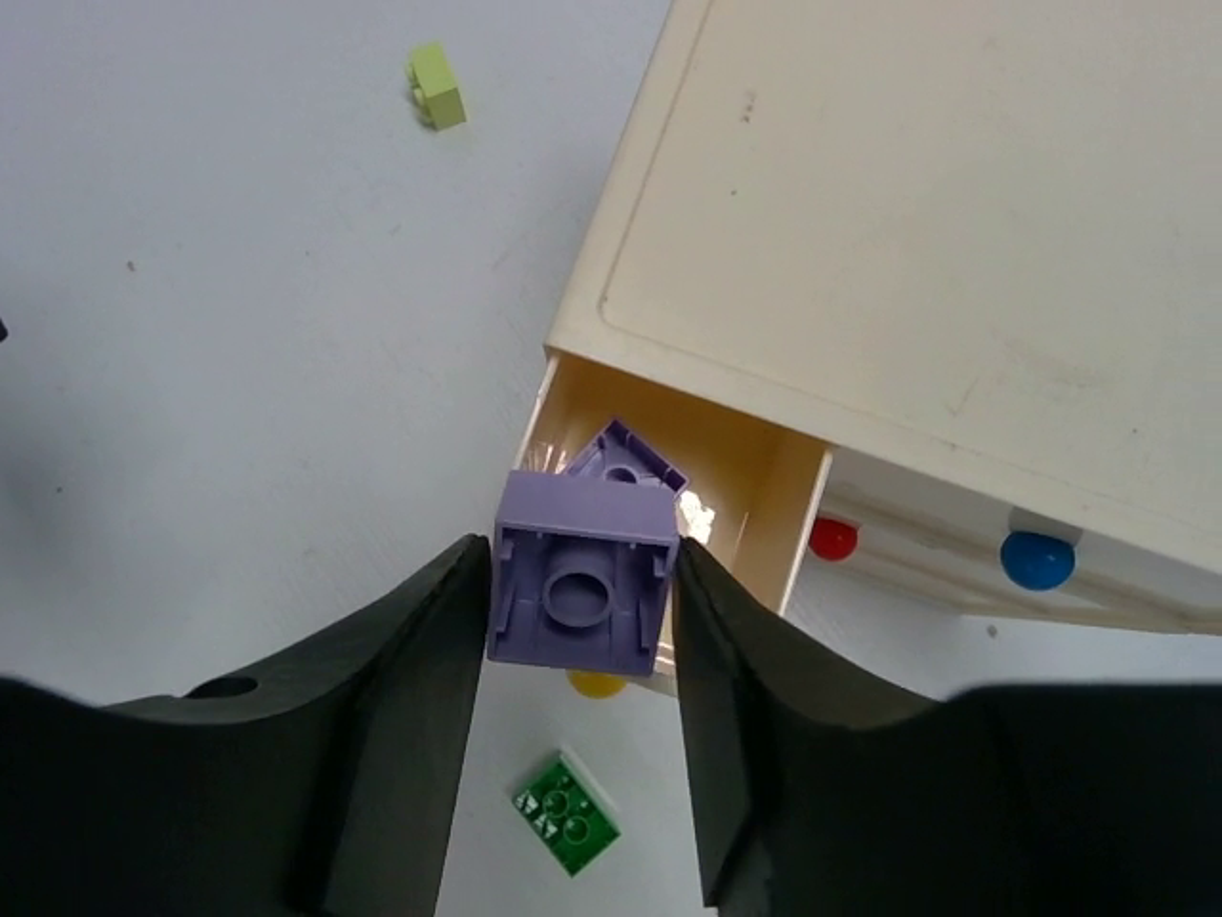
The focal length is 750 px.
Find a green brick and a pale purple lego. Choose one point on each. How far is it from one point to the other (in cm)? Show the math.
Green brick: at (558, 807), depth ≈ 37.1 cm
Pale purple lego: at (587, 545), depth ≈ 14.4 cm
Offset across the image ≈ 15.5 cm
Depth offset = 37.1 - 14.4 = 22.7 cm
Total distance = sqrt(offset across the image^2 + depth offset^2) = sqrt(15.5^2 + 22.7^2) = 27.5 cm
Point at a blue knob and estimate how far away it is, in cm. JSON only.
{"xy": [1037, 562], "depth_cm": 21.1}
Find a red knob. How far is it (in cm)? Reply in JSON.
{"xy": [833, 539], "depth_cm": 29.1}
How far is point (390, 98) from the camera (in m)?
0.451
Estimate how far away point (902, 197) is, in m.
0.190
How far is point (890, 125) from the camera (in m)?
0.193
